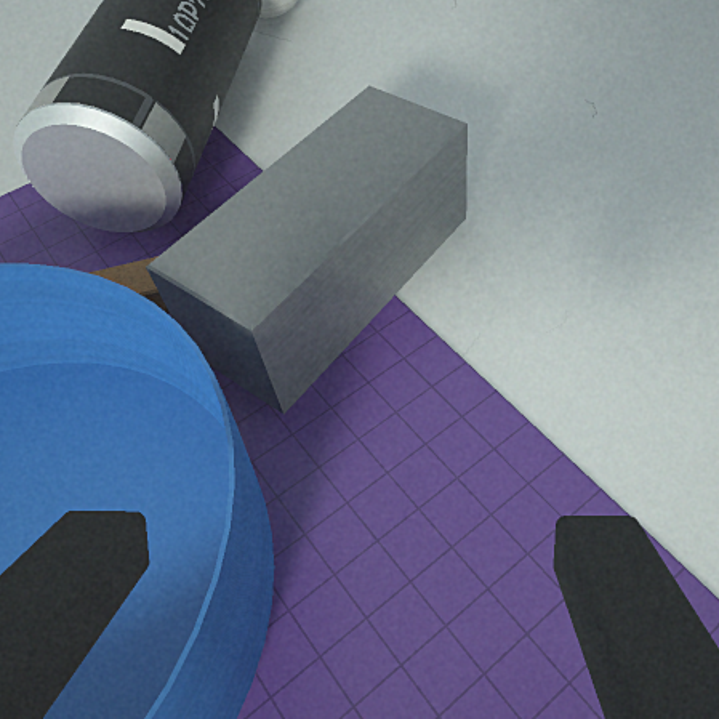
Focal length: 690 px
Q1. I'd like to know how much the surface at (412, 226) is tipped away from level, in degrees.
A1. 90 degrees

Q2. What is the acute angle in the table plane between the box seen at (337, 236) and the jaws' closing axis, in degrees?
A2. 55 degrees

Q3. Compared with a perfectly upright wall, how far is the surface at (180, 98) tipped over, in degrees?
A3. 26 degrees

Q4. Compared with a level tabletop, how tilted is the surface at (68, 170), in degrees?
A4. 90 degrees

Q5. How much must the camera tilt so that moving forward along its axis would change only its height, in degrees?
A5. 36 degrees

